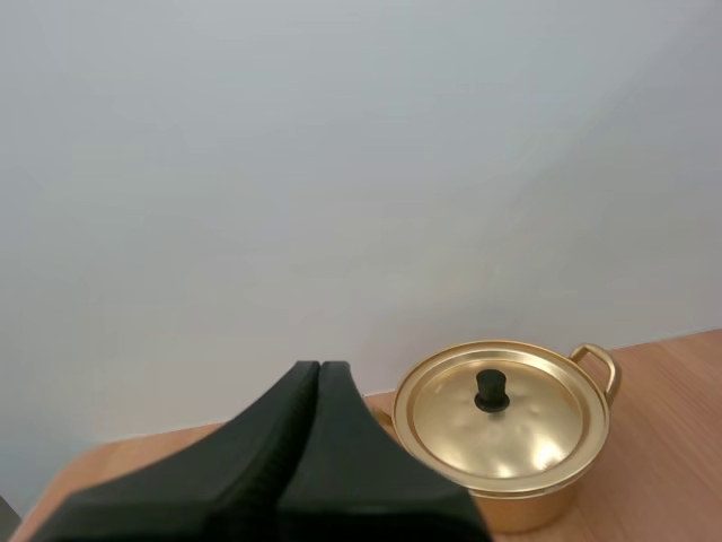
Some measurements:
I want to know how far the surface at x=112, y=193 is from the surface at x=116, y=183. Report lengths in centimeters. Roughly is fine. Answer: 1 centimeter.
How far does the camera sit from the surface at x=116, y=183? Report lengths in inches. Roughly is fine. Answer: 15 inches.
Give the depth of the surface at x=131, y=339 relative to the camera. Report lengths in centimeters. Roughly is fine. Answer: 45 centimeters.
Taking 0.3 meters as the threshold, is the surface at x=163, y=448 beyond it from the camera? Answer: Yes.
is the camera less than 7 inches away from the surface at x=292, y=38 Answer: No.
